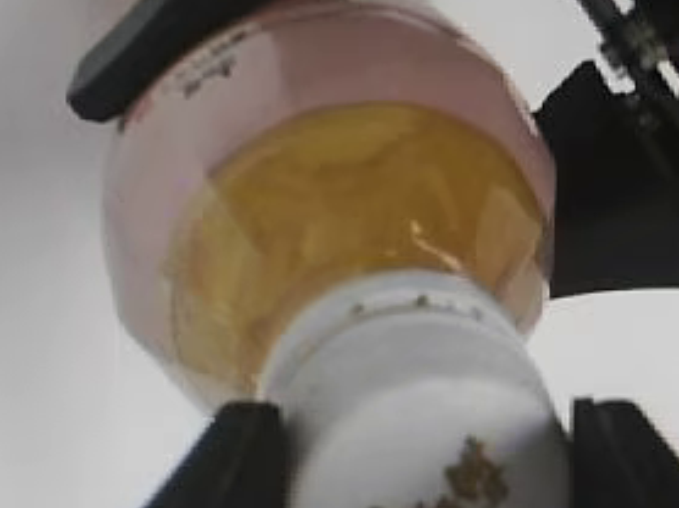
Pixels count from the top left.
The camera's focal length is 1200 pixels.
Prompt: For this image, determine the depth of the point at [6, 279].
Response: Its depth is about 0.336 metres.

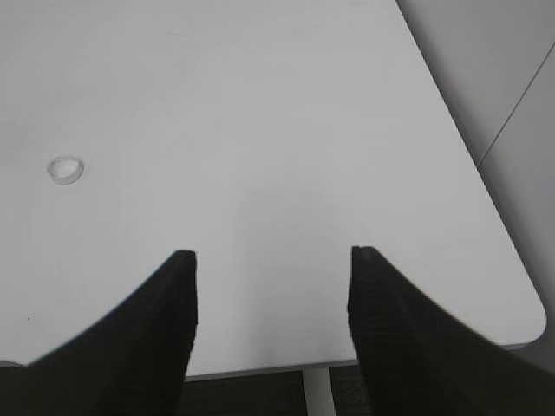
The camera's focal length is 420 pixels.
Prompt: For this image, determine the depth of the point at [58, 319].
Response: Its depth is about 0.341 metres.

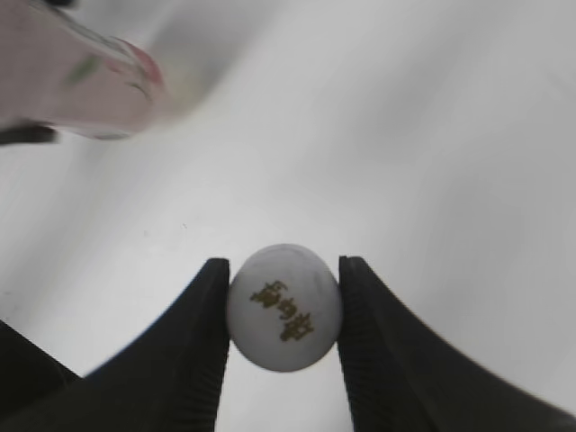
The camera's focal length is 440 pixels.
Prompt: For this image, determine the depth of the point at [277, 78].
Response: Its depth is about 0.354 metres.

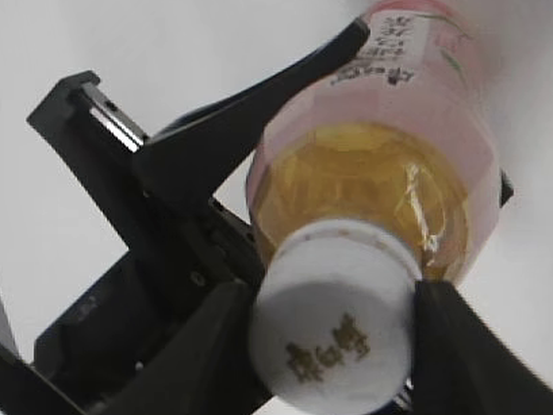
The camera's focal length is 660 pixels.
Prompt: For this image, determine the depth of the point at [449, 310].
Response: Its depth is about 0.102 metres.

